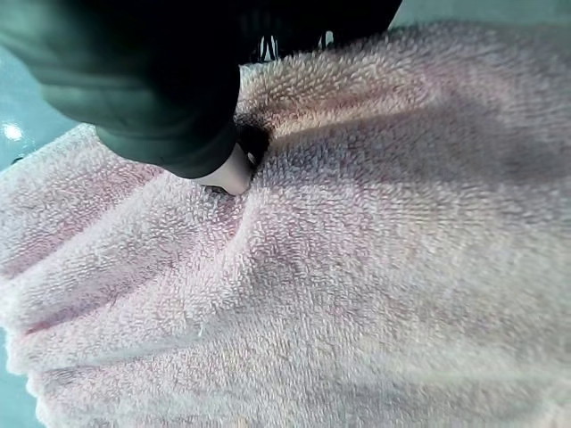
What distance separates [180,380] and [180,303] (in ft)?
0.14

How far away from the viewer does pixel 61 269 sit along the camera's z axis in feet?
0.40

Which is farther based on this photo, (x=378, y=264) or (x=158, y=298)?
(x=158, y=298)

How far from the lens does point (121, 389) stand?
0.458 feet

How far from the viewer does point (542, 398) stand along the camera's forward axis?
0.11 metres

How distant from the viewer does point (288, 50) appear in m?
0.09

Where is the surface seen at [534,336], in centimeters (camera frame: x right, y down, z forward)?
(9.9, 4.1, 10.5)

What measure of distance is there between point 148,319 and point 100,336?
29mm

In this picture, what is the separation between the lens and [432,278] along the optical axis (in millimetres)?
100

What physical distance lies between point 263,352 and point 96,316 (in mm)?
79

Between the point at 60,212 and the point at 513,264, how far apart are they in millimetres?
176

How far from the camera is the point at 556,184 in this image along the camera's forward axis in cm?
9.6

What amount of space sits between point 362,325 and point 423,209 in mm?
47

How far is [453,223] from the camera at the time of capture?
99 mm

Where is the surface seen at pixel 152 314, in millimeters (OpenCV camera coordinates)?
(-51, 37, 120)

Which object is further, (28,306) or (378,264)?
(28,306)

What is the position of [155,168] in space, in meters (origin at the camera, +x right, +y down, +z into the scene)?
(-0.044, -0.022, 0.108)

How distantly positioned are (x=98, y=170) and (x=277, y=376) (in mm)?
110

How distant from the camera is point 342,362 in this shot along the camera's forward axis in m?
0.11

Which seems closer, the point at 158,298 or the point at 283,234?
the point at 283,234

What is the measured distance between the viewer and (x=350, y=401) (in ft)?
0.38
